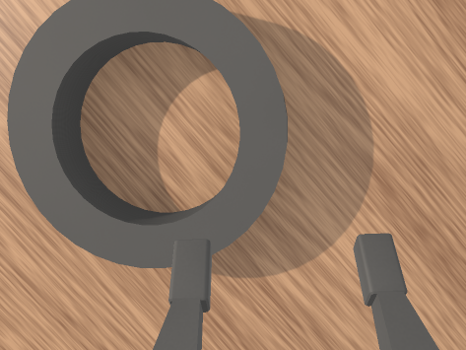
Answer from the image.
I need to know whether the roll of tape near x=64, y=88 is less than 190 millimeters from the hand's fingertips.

Yes.

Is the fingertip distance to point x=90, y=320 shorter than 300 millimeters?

Yes.

